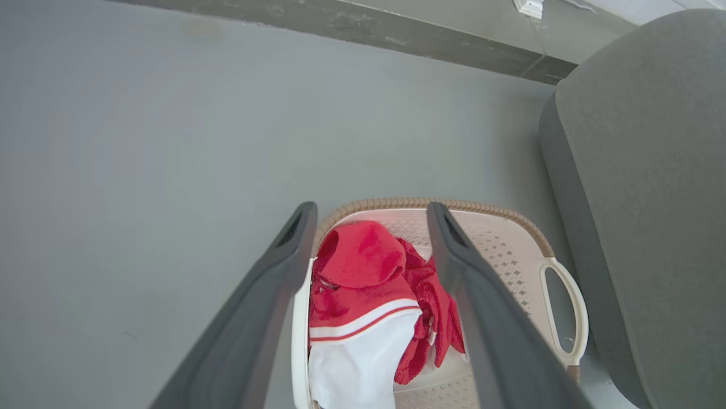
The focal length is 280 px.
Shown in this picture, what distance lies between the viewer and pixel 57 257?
0.894 ft

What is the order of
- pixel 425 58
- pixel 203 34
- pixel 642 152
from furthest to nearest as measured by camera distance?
pixel 425 58 → pixel 203 34 → pixel 642 152

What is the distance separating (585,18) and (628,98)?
0.54 m

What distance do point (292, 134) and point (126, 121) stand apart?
205 millimetres

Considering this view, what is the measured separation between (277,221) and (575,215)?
0.43m

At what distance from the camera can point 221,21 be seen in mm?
422

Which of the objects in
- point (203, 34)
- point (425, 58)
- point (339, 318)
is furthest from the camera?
point (425, 58)

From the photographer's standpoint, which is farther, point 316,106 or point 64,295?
point 316,106

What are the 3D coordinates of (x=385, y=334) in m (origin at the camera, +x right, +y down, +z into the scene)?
(0.021, 0.129, 0.256)

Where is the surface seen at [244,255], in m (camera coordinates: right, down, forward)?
(-0.143, 0.072, 0.333)

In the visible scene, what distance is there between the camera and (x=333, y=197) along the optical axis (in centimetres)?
39.1

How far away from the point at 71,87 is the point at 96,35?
0.09 m

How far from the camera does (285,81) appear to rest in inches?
16.74

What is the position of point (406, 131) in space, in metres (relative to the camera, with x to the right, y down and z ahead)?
(0.074, -0.109, 0.468)

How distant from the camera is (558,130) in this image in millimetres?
423

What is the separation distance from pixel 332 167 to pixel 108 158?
0.894 feet

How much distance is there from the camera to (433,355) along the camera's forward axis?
326 mm

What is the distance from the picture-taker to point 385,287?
26.9 centimetres

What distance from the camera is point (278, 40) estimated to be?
44.4 centimetres

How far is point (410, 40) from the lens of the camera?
1.669 ft

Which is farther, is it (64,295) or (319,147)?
(319,147)

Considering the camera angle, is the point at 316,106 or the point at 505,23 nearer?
the point at 316,106

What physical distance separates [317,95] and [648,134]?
438mm
